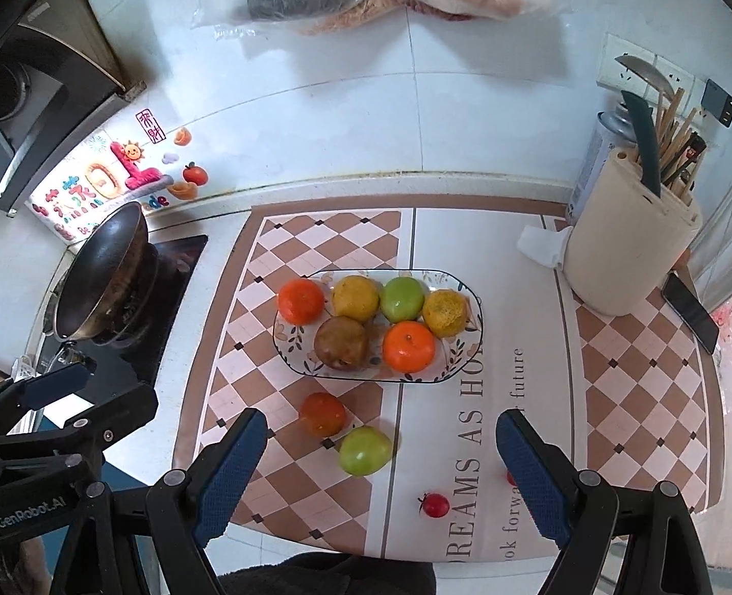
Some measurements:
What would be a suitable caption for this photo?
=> Robot arms at work over a kitchen counter with colorful produce.
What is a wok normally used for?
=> It is used for cooking food, especially stir-frying.
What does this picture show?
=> A robot's two dark grippers reach over a kitchen counter with a patterned mat, a plate of round produce, a utensil holder and a wok on a stove.
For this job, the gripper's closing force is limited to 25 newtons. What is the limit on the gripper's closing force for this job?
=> The closing force is limited to 25 newtons.
Under 19 cm from the camera, the small red cherry tomato at x=434, y=504?
=> no
